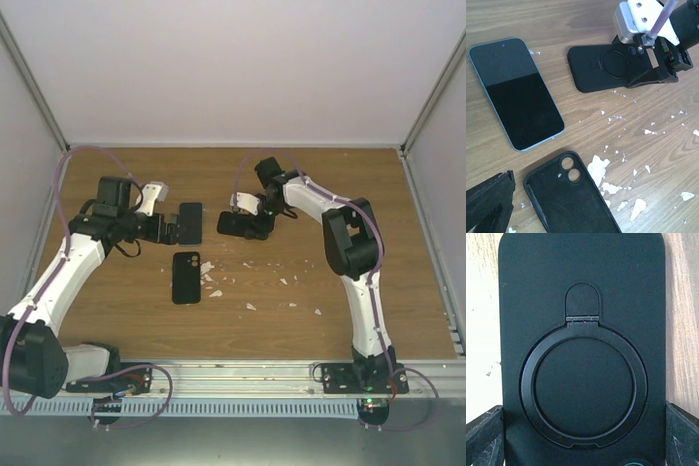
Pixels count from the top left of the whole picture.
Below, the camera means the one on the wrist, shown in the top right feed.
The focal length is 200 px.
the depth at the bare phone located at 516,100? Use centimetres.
It's about 26 cm away.

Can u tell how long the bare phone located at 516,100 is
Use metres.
0.15 m or so.

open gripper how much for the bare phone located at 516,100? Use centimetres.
Close to 7 cm.

